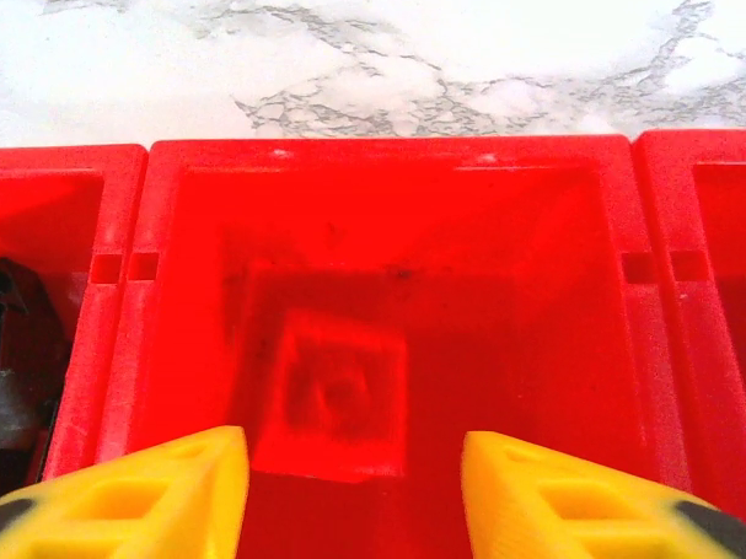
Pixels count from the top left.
- Give the two-axis move, ignoring depth, that centers the gripper on the containers at (390, 155). Use a full sentence.
- The horizontal and vertical correction to target the containers at (390, 155) is 0.3 in right and 1.9 in up.
- Tell me the distance from the viewpoint to the containers at (390, 155). Use a full sentence.
- The distance between the camera and the containers at (390, 155) comes out to 4.6 in.
